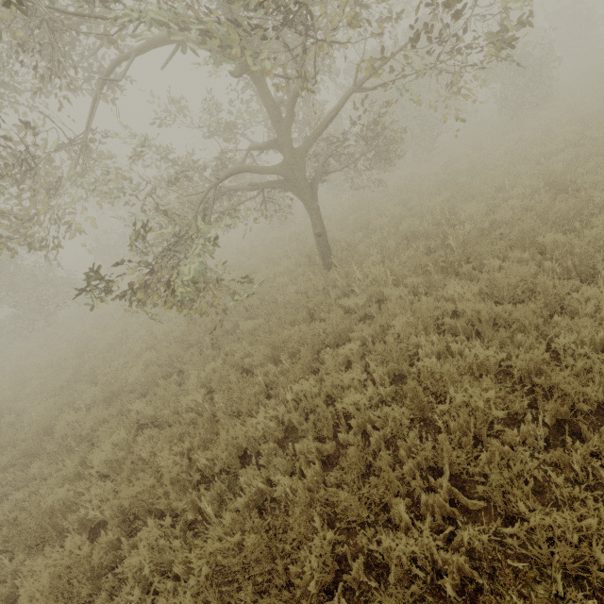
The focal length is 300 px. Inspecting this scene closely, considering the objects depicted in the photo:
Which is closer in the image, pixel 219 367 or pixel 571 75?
pixel 219 367

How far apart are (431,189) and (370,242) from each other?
388 cm

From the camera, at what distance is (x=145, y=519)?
4.22m

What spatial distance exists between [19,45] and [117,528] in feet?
22.4

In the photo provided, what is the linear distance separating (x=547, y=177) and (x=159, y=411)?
11.0 metres

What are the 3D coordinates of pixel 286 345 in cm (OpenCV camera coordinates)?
(-33, 93, 641)

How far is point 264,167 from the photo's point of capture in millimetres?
7941

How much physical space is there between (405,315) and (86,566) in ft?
19.1

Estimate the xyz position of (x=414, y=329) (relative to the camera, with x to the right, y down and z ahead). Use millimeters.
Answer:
(1975, 488, 5289)

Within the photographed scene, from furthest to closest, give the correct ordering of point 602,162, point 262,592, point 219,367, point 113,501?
point 602,162 > point 219,367 > point 113,501 > point 262,592

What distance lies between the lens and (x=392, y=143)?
390 inches

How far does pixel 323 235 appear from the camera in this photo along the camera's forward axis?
8641mm

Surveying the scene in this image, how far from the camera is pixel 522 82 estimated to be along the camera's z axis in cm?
1440

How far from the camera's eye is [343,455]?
13.8 ft

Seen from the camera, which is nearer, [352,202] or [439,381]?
[439,381]

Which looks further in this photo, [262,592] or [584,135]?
[584,135]

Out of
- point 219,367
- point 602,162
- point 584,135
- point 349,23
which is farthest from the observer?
point 584,135

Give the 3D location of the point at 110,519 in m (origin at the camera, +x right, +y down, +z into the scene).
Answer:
(-2.84, 3.23, 4.48)

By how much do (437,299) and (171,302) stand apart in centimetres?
589

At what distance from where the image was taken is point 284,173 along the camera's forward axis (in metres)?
8.07

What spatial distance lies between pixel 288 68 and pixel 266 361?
901 centimetres

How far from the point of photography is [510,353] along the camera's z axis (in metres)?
4.23

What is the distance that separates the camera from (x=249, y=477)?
4.15 m
